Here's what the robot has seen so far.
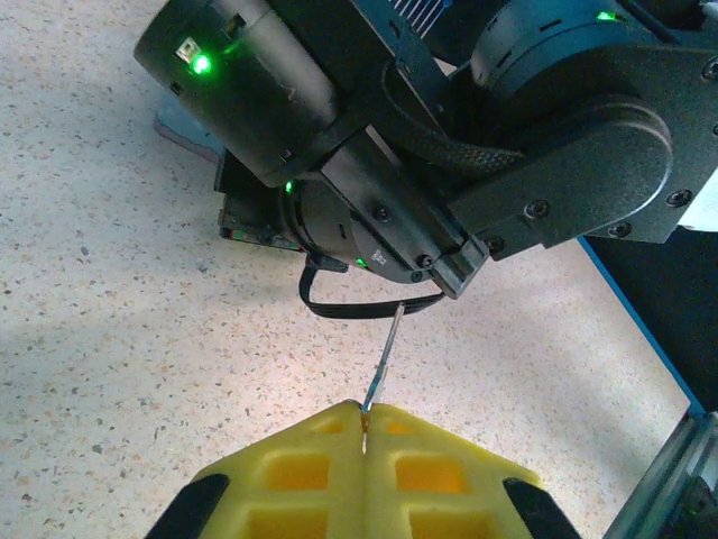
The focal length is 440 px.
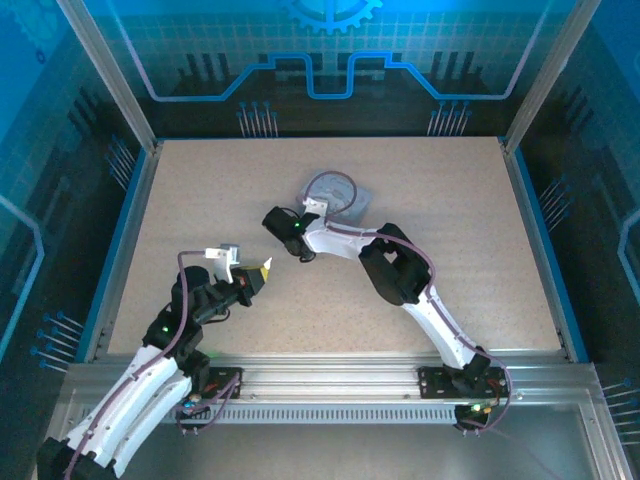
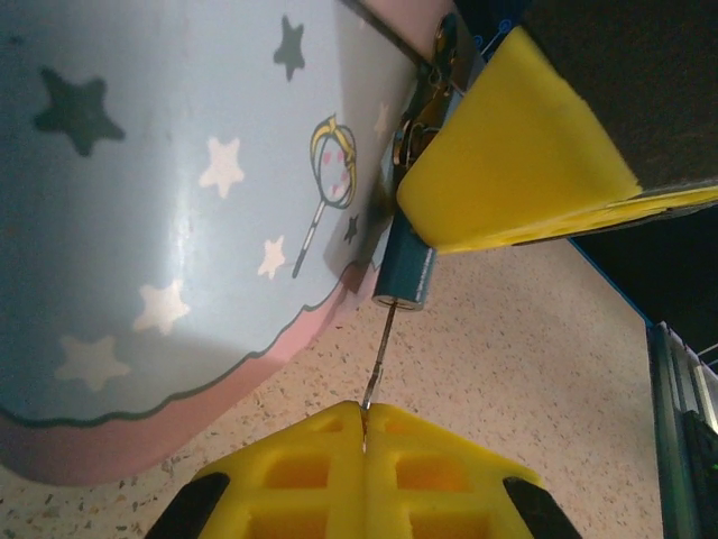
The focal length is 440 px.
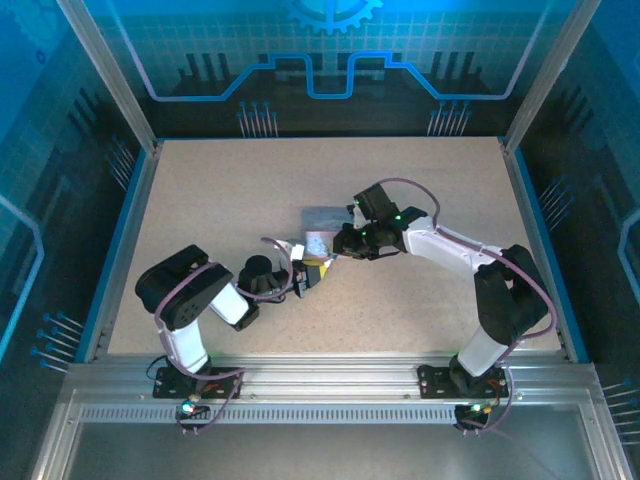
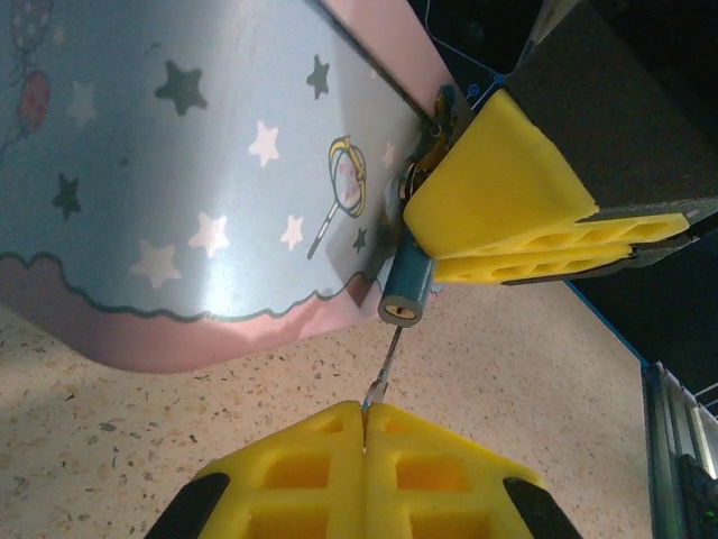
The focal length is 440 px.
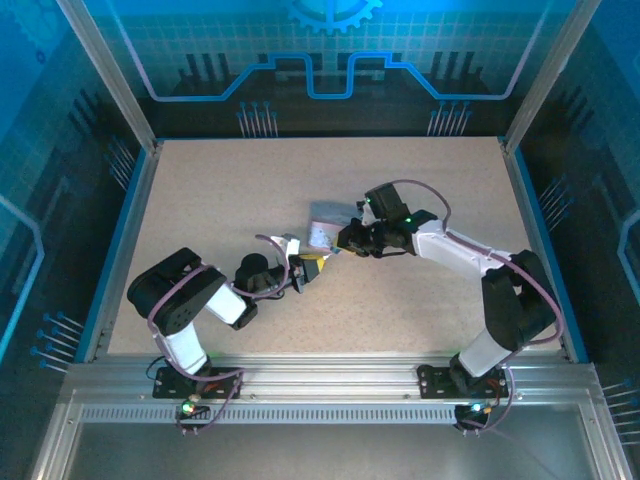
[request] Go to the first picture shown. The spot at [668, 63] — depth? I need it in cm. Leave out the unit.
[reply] 10.5
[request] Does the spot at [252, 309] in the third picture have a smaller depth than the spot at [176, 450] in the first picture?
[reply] Yes
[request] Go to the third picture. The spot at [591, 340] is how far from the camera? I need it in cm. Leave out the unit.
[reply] 40.9
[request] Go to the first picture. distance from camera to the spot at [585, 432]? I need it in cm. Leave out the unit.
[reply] 42.3
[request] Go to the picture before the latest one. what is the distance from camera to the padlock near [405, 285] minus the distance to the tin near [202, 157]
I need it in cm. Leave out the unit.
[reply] 4.7
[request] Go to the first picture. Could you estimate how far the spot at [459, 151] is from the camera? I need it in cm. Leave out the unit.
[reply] 12.3
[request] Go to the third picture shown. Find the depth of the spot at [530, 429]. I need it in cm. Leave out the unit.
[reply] 25.8
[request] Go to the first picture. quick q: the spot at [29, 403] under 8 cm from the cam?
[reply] No
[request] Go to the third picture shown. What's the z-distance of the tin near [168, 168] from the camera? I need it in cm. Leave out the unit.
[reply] 4.2
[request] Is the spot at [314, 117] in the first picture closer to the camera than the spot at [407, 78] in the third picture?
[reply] No
